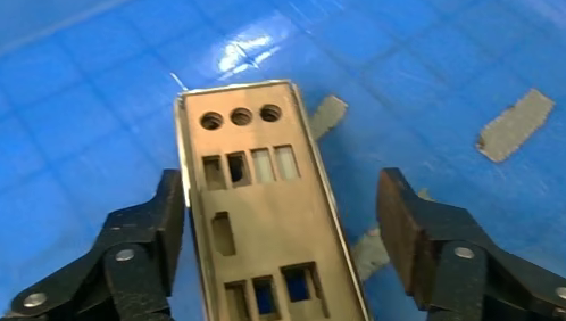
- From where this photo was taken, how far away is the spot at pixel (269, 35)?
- approx. 221 millimetres
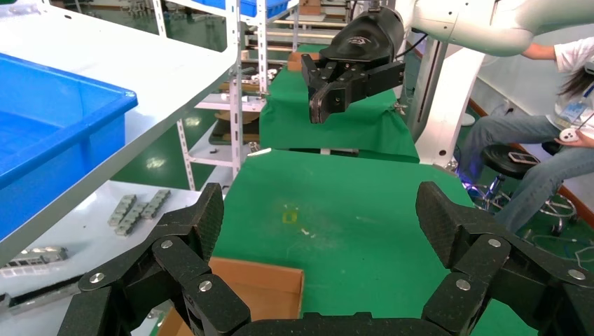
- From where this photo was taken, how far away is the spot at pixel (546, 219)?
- approx. 2092 millimetres
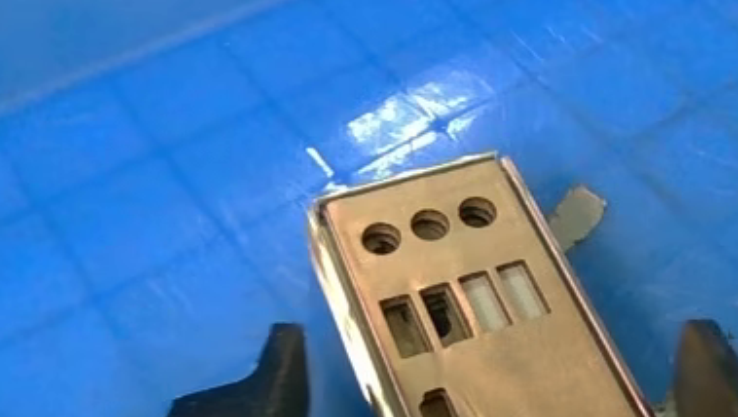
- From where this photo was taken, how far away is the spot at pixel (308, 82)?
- approx. 226 millimetres
